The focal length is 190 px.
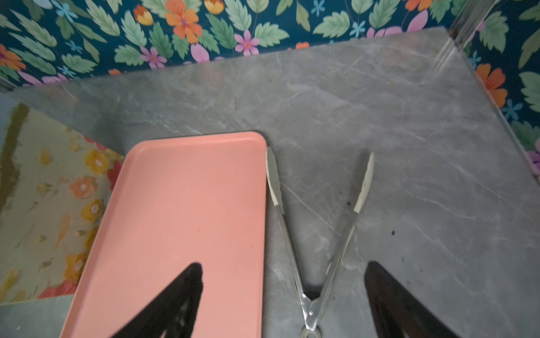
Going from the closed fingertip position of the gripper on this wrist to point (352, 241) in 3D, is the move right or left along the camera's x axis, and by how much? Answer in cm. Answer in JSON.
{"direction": "right", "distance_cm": 9.6}

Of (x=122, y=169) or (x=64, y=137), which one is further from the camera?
(x=122, y=169)

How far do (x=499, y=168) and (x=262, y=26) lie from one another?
1.581ft

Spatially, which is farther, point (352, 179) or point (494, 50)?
point (494, 50)

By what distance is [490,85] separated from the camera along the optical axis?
378 millimetres

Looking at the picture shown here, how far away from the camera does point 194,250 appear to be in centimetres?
27.7

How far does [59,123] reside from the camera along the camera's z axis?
0.266 meters

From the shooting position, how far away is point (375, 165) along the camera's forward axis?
29.8 cm

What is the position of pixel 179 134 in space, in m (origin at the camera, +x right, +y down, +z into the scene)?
(-0.206, -0.053, 0.376)

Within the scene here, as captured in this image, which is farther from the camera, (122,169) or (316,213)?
(122,169)

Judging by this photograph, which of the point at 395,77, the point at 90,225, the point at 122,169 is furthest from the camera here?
the point at 395,77

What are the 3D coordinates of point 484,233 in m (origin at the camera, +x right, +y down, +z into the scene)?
(0.257, 0.085, 0.242)

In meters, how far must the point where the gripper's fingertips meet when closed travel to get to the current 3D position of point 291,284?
0.182

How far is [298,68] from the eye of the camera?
0.407m

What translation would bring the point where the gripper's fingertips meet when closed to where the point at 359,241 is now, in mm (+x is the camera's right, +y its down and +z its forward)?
(105, 49, 163)

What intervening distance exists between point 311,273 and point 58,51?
742 mm

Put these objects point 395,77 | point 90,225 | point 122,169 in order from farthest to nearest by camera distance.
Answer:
point 395,77 → point 122,169 → point 90,225

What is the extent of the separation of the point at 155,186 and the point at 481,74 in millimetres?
674

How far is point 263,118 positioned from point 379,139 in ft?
0.683

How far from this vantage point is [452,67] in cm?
35.5

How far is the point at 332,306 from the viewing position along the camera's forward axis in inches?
9.15

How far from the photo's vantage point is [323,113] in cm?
35.1

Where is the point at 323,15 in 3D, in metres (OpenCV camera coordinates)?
(0.085, -0.292, 0.401)

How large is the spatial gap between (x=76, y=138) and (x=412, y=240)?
1.637 ft

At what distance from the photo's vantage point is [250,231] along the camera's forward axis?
0.911ft

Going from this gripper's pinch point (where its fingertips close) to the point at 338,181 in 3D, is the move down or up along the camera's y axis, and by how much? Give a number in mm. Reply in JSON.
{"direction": "up", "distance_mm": 23}

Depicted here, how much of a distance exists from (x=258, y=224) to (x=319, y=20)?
41.0cm
